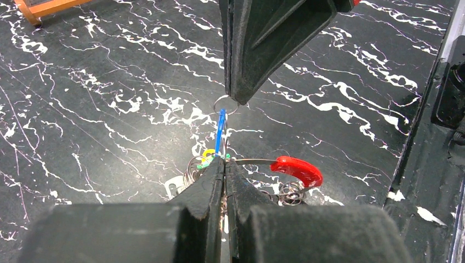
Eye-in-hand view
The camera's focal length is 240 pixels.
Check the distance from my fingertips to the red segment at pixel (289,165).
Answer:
4.6 centimeters
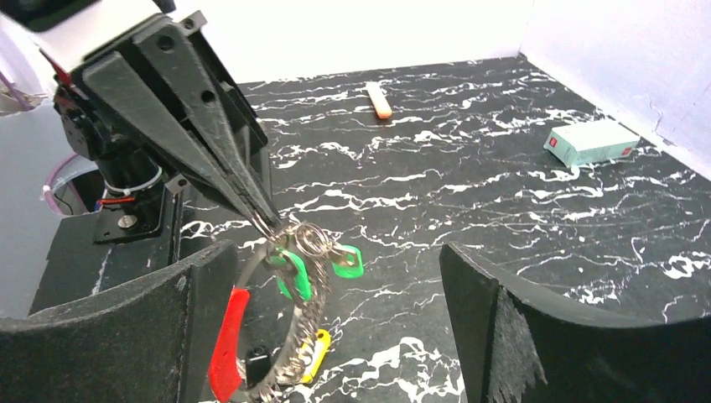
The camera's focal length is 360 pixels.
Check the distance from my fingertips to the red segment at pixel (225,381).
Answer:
12.3 centimeters
